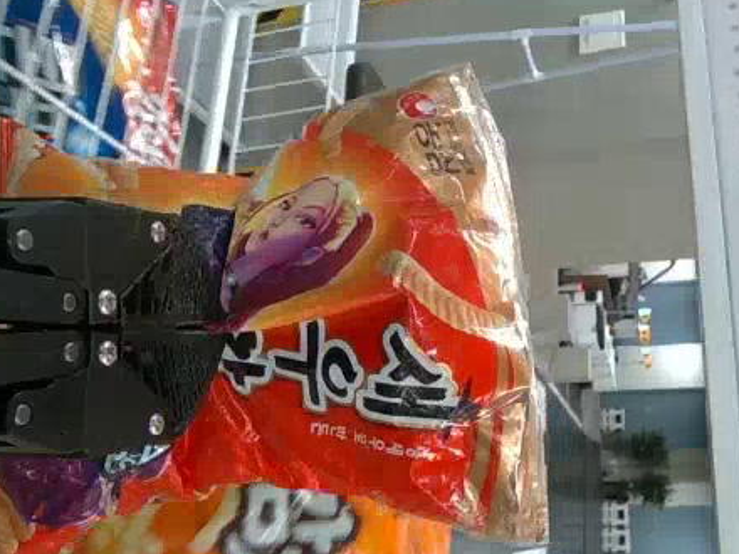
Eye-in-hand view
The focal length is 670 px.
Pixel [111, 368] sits 5.3 in from the camera.
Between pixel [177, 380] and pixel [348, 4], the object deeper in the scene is pixel [348, 4].
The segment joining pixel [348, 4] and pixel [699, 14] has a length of 65.8 in.
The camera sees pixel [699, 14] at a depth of 15.6 in.
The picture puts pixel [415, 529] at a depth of 13.4 in.
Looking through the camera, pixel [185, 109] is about 20.3 in away.
